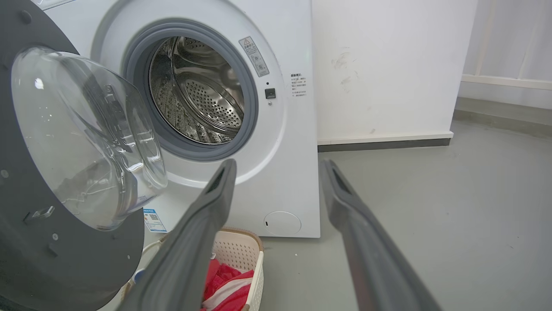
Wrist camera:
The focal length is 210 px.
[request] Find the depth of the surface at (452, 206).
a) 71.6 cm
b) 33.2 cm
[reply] a)
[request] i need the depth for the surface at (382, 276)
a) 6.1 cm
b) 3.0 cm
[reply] a)
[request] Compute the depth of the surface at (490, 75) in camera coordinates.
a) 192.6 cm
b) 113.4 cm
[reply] b)
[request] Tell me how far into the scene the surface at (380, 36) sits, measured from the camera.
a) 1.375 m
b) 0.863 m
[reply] b)
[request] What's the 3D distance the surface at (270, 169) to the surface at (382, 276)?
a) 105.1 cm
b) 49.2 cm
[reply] b)
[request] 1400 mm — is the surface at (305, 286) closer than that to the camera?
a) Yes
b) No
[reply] a)
